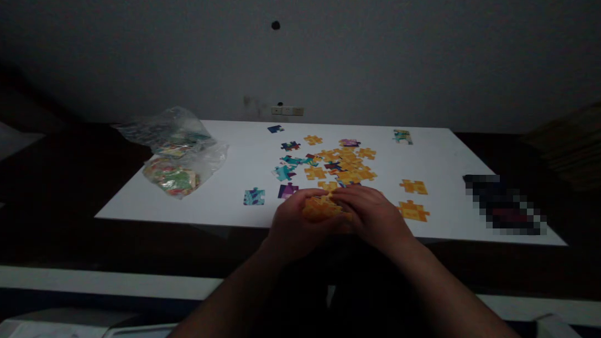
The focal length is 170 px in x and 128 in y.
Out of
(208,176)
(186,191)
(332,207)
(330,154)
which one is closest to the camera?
(332,207)

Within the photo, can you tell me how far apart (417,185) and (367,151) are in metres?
0.161

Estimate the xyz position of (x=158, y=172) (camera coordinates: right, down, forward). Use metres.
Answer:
(-0.312, 0.009, 0.350)

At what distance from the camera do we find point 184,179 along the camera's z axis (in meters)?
0.356

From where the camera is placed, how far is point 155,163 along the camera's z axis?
375 millimetres

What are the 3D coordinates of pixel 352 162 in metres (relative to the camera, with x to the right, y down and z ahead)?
(0.133, -0.020, 0.452)

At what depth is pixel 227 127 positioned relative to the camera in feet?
1.827

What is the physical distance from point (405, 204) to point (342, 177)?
0.478 feet

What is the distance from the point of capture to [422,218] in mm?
362

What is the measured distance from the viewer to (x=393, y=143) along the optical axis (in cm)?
53.0

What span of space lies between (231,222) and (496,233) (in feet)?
1.731

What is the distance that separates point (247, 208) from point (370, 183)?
290mm

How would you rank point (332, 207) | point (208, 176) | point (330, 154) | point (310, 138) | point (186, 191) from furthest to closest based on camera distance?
point (310, 138) > point (330, 154) > point (208, 176) > point (186, 191) > point (332, 207)

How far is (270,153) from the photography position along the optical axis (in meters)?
0.468

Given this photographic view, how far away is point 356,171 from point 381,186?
0.234 ft

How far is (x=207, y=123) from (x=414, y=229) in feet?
2.251

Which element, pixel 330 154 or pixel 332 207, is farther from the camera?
pixel 330 154

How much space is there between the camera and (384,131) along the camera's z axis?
0.568 meters

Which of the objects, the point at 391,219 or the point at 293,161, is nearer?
the point at 391,219

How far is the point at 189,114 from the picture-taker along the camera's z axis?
345mm

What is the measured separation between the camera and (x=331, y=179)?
416mm

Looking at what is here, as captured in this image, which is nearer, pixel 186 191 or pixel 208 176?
pixel 186 191

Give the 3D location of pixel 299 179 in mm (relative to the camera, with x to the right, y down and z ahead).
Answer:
(-4, 33, 412)
